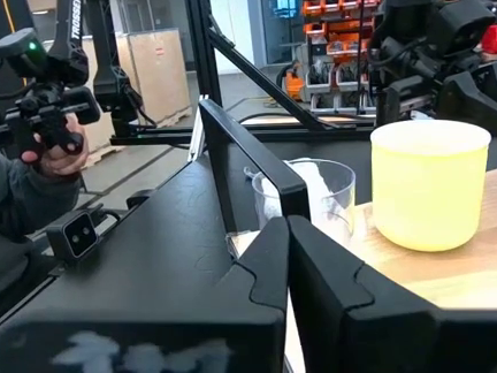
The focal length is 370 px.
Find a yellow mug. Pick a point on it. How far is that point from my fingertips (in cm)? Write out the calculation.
Where the fingertips would meet: pixel (284, 229), depth ≈ 10.9 cm
Yellow mug: pixel (412, 159), depth ≈ 26.4 cm
Forward = object depth - fingertip depth = 26.4 - 10.9 = 15.5 cm
Right of the fingertips ≈ 10.6 cm
Down from the fingertips ≈ -2.3 cm
Distance = √(forward² + right² + down²) = √(15.5² + 10.6² + (-2.3)²) = 18.9 cm
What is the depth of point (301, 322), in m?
0.085
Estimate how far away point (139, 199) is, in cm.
57.6
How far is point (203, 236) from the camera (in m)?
0.452
